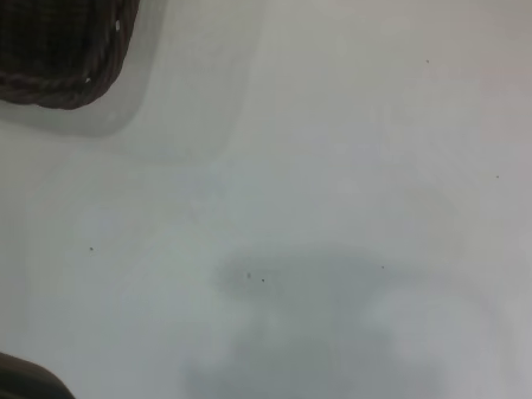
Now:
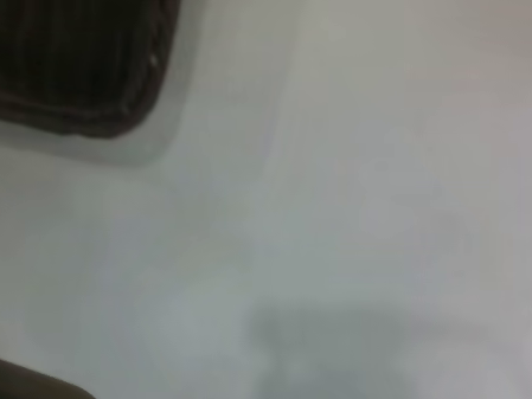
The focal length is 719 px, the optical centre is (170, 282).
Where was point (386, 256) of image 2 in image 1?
[356, 231]
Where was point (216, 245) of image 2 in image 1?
[182, 220]
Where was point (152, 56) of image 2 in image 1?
[116, 21]
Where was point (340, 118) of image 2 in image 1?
[311, 88]
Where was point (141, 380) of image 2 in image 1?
[105, 358]
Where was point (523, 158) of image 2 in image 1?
[495, 131]
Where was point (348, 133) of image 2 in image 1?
[319, 103]
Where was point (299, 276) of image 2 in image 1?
[267, 252]
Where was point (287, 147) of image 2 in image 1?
[256, 118]
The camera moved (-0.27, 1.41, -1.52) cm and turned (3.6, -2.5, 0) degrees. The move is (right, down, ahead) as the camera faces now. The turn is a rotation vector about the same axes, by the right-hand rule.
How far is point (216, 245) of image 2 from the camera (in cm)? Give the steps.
In image 1: (182, 220)
Lens distortion: small
Without the rotation = (182, 220) rotated by (-3.6, 2.5, 0) degrees = (213, 265)
Disparity in y = 265 − 245 = 20 px
Pixels from centre = 265 − 282 = -17 px
Depth = (focal length × move down − pixels from centre × move ahead) / disparity = (719 × 1.41 − (-17) × (-1.52)) / 20 = (1013.79 − 25.84) / 20 = 987.95 / 20 = 49.4 cm
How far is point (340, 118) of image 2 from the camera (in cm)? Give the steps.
In image 1: (311, 88)
Lens distortion: small
Without the rotation = (311, 88) rotated by (-3.6, 2.5, 0) degrees = (342, 134)
Disparity in y = 134 − 118 = 16 px
Pixels from centre = 134 − 282 = -148 px
Depth = (focal length × move down − pixels from centre × move ahead) / disparity = (719 × 1.41 − (-148) × (-1.52)) / 16 = (1013.79 − 224.96) / 16 = 788.83 / 16 = 49.3 cm
